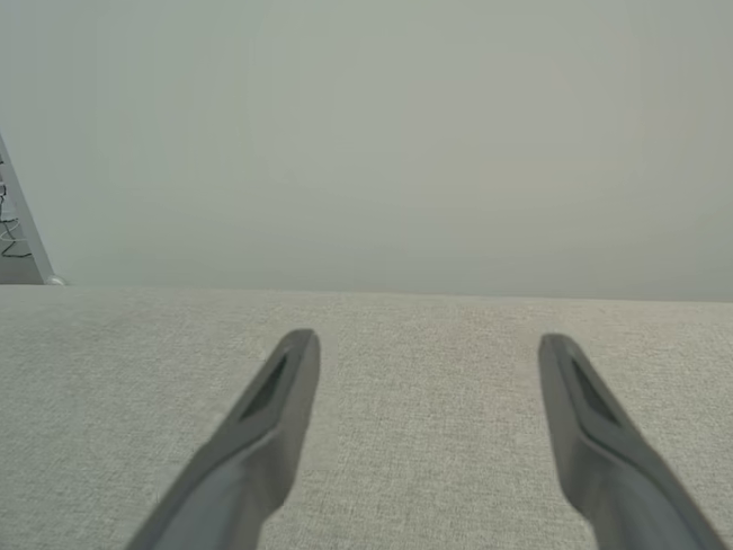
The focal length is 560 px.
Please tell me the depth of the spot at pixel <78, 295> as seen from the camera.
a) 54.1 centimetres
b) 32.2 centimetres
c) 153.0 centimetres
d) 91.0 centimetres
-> a
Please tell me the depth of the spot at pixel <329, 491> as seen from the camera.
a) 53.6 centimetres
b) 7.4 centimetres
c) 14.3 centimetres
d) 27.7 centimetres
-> d
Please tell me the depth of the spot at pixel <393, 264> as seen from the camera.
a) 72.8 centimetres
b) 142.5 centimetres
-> a
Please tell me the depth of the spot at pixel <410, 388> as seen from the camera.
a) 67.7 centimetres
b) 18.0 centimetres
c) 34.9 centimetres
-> c
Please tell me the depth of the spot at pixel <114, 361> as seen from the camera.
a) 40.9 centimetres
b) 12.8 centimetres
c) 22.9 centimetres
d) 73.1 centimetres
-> a
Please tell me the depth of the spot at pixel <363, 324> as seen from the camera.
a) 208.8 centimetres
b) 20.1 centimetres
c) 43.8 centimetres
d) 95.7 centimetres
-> c
